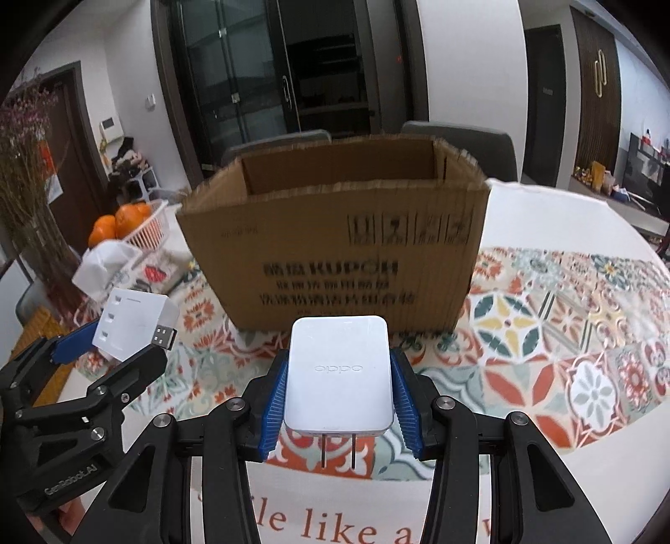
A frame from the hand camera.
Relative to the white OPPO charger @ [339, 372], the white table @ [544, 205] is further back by 31 cm.
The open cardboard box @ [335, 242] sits 17 cm from the camera.
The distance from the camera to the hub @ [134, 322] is 11 cm.
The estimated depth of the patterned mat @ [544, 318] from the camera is 22 cm.
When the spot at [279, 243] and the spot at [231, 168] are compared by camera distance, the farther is the spot at [231, 168].
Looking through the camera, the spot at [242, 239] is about 18 cm away.
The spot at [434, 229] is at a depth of 16 cm.
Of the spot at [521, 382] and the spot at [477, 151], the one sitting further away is the spot at [477, 151].
